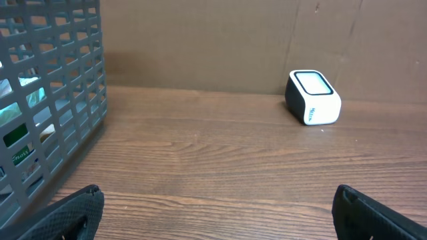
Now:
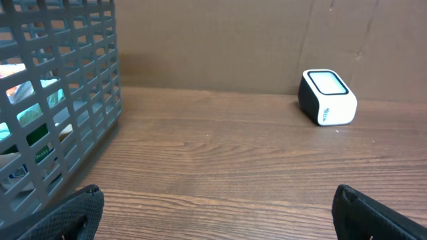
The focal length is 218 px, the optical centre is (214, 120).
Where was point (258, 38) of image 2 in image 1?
[246, 38]
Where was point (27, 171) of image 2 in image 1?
[4, 173]
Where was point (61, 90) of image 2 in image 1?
[42, 89]
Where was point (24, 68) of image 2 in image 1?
[1, 65]
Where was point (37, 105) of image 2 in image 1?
[15, 104]
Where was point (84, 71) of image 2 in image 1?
[67, 69]
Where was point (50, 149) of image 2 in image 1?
[30, 149]
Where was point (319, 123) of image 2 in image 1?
[305, 122]
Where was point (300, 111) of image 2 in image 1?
[287, 110]
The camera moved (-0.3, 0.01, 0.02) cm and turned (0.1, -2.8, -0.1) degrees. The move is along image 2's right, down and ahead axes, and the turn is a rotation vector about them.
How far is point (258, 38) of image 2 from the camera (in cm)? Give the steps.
Match in image 1: (246, 38)
Lens distortion: small
Without the rotation = (246, 38) rotated by (-0.1, 2.8, 0.1) degrees = (257, 38)
Parallax in x = 257 - 258 = -1 px, too small to triangulate
Depth: about 55.5 cm
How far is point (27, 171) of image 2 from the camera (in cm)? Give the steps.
Match in image 1: (4, 173)
Lens distortion: small
Without the rotation = (4, 173) rotated by (-0.1, 2.8, 0.1) degrees = (23, 171)
Parallax in x = 23 - 27 = -4 px, too small to triangulate
Depth: about 21.1 cm
